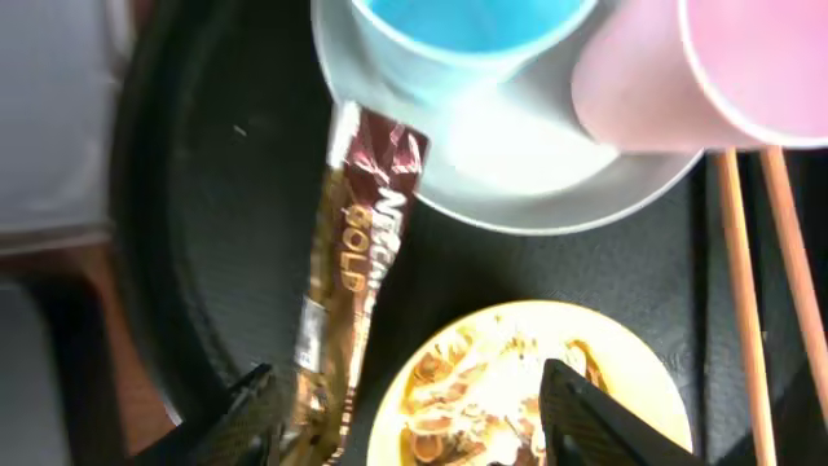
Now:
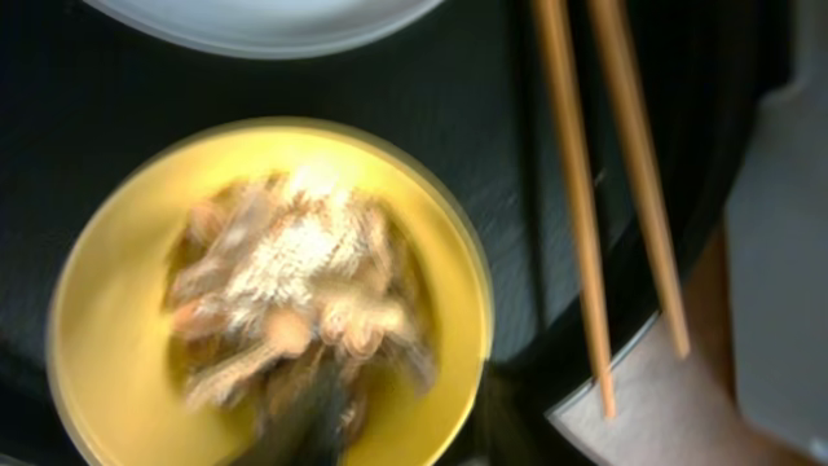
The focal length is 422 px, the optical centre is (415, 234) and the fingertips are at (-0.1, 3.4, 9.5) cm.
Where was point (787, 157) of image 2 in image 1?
out of view
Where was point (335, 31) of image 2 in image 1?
[538, 221]
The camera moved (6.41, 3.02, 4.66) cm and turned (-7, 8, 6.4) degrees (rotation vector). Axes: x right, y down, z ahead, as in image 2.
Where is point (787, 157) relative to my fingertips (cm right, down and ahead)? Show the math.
Same point in image 1: out of view, so can't triangulate
Depth by eye: about 16.9 cm
Right of the camera: about 15.1 cm
Down from the camera: about -3.1 cm
Offset = (right, down, depth) - fingertips = (15.1, -3.1, 16.9) - (-0.1, 3.4, 9.5) = (15.2, -6.5, 7.4) cm
Between the fingers? no
